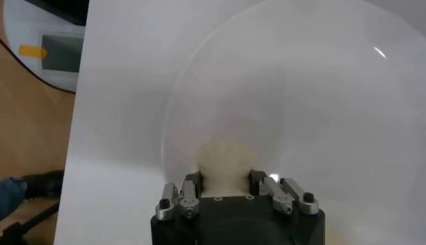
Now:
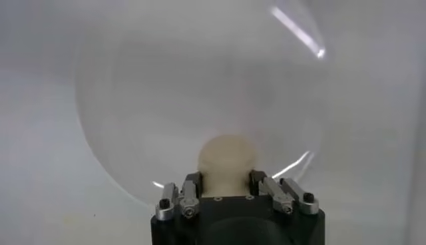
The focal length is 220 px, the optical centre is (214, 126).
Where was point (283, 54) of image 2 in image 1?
[395, 99]
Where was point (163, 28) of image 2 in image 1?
[253, 76]
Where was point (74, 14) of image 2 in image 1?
[159, 66]
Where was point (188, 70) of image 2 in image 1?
[281, 123]
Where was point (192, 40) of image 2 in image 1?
[285, 89]
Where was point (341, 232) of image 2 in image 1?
out of view
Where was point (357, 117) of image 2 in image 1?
out of view
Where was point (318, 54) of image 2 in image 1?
out of view
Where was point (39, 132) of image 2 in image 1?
[121, 193]
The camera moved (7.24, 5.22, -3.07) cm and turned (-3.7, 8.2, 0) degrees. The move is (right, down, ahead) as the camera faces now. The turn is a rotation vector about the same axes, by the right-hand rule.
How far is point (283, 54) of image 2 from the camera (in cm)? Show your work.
In image 1: (395, 99)
Lens distortion: small
With the camera's turn undone = (395, 99) rotated by (3.7, -8.2, 0) degrees = (349, 88)
Shift in x = 349 - 283 = 66 px
Pixels from centre = 349 - 214 = 135 px
Depth = (focal length * move right - pixels from centre * move ahead) / shift = (220 * 7.24 - 135 * (-3.07)) / 66 = (1592.8 - (-414.45)) / 66 = 2007.25 / 66 = 30.4 cm
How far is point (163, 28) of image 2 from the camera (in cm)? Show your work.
In image 1: (253, 76)
Lens distortion: small
With the camera's turn undone = (253, 76) rotated by (3.7, -8.2, 0) degrees = (221, 62)
Shift in x = 221 - 163 = 58 px
Pixels from centre = 221 - 214 = 7 px
Depth = (focal length * move right - pixels from centre * move ahead) / shift = (220 * 7.24 - 7 * (-3.07)) / 58 = (1592.8 - (-21.49)) / 58 = 1614.29 / 58 = 27.8 cm
